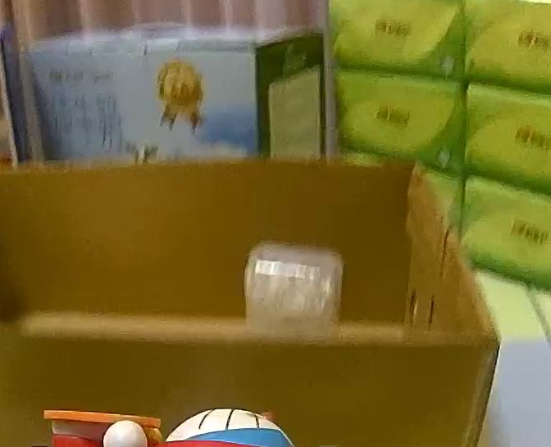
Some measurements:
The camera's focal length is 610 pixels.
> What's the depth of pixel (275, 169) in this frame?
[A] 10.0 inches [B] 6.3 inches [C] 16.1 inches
C
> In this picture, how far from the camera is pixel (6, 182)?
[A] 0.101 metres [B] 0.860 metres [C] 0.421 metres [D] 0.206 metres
C
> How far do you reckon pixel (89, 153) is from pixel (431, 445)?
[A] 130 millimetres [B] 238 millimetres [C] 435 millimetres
C
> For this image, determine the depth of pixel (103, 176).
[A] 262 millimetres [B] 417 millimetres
B
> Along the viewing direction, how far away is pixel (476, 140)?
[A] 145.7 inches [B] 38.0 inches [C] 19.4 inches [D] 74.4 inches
C
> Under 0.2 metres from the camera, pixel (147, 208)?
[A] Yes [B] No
B
